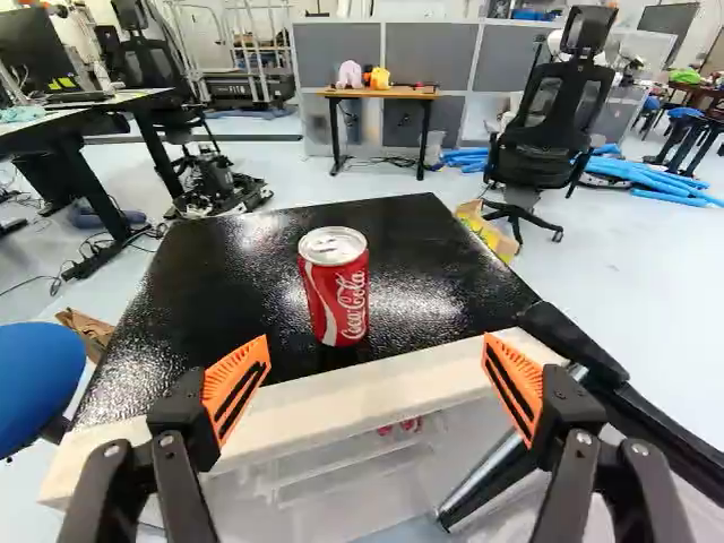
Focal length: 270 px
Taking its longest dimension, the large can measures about 0.11 metres.
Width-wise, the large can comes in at 0.05 metres.
